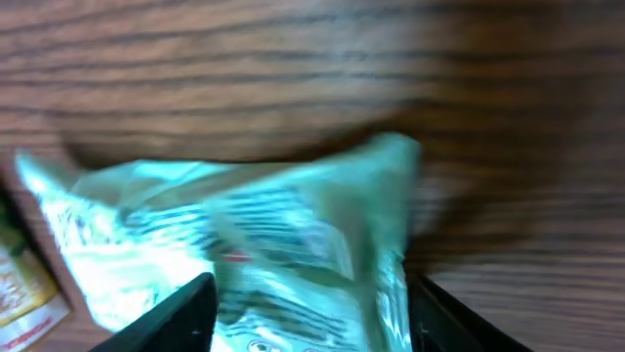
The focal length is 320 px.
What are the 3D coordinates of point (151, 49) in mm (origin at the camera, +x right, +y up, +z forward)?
(-46, 36, 91)

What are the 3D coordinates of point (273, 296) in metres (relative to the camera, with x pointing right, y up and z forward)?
(-0.012, -0.039, 0.102)

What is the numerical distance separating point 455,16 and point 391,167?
37mm

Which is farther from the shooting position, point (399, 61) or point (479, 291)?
point (479, 291)

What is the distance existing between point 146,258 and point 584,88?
0.444ft

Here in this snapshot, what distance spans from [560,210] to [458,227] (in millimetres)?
25

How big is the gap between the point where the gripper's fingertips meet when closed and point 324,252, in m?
0.014

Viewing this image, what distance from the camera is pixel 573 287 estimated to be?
90 mm

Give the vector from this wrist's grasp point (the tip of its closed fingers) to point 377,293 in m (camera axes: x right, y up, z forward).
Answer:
(0.021, -0.001, 0.000)

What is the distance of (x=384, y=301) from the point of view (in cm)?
9.6

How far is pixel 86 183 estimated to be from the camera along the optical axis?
11.5 centimetres

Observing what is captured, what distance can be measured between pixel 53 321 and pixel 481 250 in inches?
8.46

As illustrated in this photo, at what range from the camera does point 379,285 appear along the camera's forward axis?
94 millimetres

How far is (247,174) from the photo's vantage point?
0.311 ft

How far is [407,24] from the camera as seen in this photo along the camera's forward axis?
0.071 m

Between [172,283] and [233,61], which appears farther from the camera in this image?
[172,283]

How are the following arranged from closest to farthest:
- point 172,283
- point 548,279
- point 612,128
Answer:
point 612,128, point 548,279, point 172,283

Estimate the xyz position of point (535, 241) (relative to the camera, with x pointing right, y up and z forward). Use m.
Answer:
(0.062, -0.018, 0.086)

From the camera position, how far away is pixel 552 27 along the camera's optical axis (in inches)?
2.52

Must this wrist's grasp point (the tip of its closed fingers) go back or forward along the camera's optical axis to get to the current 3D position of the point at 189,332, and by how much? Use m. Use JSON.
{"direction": "back", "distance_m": 0.018}

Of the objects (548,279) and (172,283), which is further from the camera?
(172,283)

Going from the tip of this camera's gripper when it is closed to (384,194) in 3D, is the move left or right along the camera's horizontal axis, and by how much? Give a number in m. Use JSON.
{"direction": "right", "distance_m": 0.020}

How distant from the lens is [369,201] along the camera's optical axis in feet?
0.280

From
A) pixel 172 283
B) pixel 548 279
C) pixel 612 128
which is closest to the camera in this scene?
pixel 612 128

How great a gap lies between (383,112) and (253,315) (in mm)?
78

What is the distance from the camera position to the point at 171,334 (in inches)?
2.63
